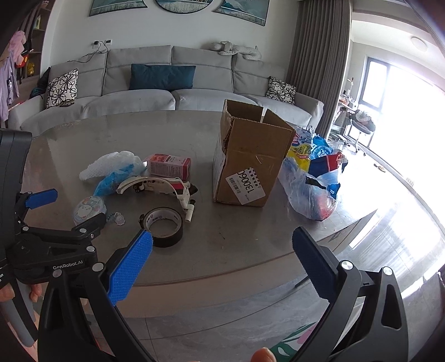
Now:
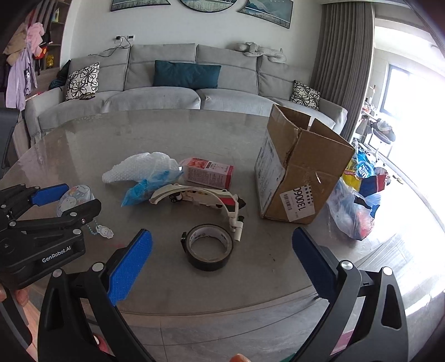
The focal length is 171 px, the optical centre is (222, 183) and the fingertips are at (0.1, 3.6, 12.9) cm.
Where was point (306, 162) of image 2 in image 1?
[244, 146]
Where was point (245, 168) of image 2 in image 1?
[205, 160]
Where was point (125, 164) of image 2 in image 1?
[97, 163]
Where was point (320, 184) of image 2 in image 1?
[264, 166]
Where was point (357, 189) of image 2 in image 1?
[306, 170]
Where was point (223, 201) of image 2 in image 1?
[174, 186]
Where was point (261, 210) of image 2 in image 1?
[213, 195]
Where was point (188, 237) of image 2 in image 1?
[145, 218]
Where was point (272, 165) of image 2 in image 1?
[220, 153]
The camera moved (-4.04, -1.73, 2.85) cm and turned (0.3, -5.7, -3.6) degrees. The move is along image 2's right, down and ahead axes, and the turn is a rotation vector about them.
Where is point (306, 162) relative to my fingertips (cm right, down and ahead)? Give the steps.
In image 1: (244, 146)
Lens distortion: too large to triangulate
Estimated depth ≈ 16.2 cm
Right of the camera ≈ 8.7 cm
Down from the camera ≈ -2.1 cm
Offset = (right, down, depth) - fingertips = (8.7, -2.1, 16.2) - (0.1, 3.6, 12.9) = (8.6, -5.7, 3.3) cm
Would closing now pinch that exact spot? no
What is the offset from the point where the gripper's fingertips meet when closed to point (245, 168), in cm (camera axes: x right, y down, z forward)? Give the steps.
In image 1: (205, 160)
Lens distortion: small
Corrected for the turn = (205, 160) rotated by (-0.3, 5.7, 3.6) degrees = (224, 161)
Disparity in x = 224 - 245 = -21 px
Pixels from centre = 224 - 222 = 2 px
Depth = (focal length * move right - pixels from centre * move ahead) / disparity = (171 * (-4.04) - 2 * 2.85) / (-21) = (-690.84 - 5.7) / (-21) = -696.54 / (-21) = 33.2 cm
Right of the camera = (x - centre x) * depth / focal length = (245 - 222) * 33.2 / 171 = 4.5 cm
Down from the camera = (y - centre y) * depth / focal length = (168 - 183) * 33.2 / 171 = -2.9 cm
Offset = (right, down, depth) - fingertips = (4.5, -2.9, 33.2) - (0.1, 3.6, 12.9) = (4.4, -6.5, 20.3) cm
Would closing now pinch that exact spot? no
